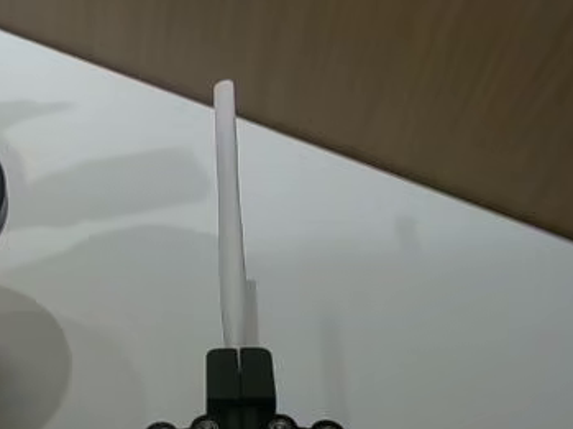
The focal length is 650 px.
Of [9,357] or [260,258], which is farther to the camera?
[260,258]

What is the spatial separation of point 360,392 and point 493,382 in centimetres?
5.7

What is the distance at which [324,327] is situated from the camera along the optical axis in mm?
274

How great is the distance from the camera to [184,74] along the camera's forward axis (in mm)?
438

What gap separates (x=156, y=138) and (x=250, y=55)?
106 mm

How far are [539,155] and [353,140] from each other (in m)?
0.11

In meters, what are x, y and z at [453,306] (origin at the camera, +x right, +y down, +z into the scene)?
(0.073, 0.041, 0.298)

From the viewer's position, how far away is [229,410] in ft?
0.50

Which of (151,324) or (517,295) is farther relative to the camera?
(517,295)

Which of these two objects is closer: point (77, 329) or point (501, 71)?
point (77, 329)

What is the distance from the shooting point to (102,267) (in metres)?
0.28

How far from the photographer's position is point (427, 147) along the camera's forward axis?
1.419 feet

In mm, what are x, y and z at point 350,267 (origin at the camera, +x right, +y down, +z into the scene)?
(28, 24, 304)

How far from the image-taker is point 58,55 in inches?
15.50

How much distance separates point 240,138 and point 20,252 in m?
0.14

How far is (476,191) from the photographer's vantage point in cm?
44.3

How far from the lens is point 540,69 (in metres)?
0.39

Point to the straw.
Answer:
[230,207]
